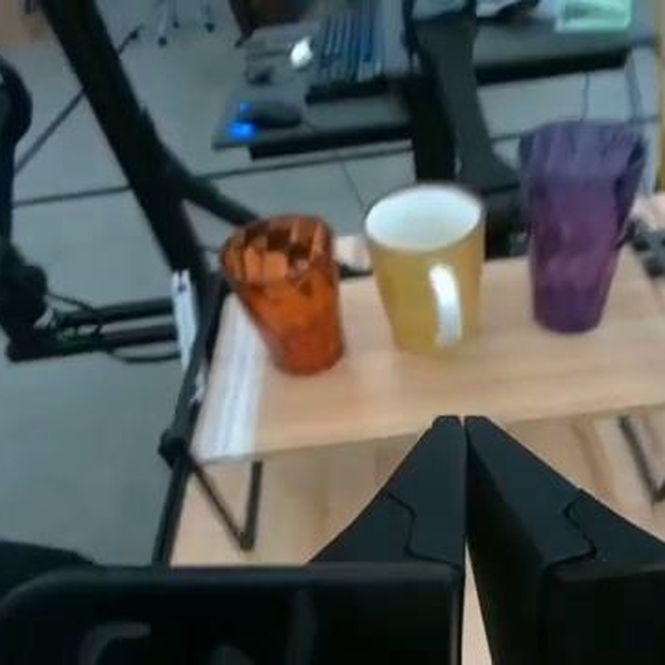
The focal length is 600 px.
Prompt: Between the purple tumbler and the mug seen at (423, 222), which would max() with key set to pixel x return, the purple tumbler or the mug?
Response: the purple tumbler

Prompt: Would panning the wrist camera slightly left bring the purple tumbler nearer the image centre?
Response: no

